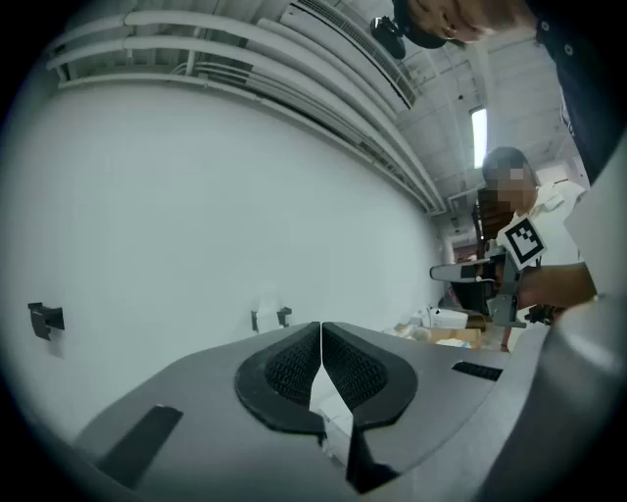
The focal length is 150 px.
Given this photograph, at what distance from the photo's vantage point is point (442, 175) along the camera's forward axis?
81.28 inches

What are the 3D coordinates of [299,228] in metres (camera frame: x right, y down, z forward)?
(-0.097, -0.122, 0.872)

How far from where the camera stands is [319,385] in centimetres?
67.5

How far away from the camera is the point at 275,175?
2.765 feet

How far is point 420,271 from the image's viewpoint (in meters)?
2.095

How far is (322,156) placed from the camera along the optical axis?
115.8cm

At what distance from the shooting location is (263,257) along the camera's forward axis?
0.710m

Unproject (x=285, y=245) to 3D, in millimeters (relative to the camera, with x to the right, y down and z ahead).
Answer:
(-164, -20, 797)

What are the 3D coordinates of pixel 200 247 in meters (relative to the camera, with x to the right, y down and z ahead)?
(-0.496, -0.007, 0.544)

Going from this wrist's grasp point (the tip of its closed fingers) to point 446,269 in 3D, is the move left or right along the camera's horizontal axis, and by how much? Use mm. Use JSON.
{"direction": "right", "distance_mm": 181}

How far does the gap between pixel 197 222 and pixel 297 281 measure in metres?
0.576

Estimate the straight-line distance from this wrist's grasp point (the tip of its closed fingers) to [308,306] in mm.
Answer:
749

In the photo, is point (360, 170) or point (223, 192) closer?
point (223, 192)

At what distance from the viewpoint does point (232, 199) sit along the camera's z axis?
665 millimetres

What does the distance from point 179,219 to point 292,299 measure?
0.665m

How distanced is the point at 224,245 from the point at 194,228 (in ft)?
0.511

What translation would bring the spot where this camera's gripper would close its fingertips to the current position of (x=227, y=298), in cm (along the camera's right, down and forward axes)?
(-39.2, 16.2, 46.5)

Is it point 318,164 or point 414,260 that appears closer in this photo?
point 318,164

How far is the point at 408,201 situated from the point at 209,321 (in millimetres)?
3025

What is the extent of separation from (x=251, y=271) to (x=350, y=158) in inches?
58.95

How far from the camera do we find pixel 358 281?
1098 mm

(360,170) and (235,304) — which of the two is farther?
(360,170)

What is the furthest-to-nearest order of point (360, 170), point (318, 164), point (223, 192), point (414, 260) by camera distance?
1. point (414, 260)
2. point (360, 170)
3. point (318, 164)
4. point (223, 192)

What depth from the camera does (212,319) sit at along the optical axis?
515 millimetres

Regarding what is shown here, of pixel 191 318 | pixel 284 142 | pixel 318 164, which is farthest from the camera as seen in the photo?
pixel 318 164

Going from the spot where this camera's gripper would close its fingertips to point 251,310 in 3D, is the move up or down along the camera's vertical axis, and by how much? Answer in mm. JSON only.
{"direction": "down", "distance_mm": 229}

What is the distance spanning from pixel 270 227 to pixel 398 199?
207.3cm
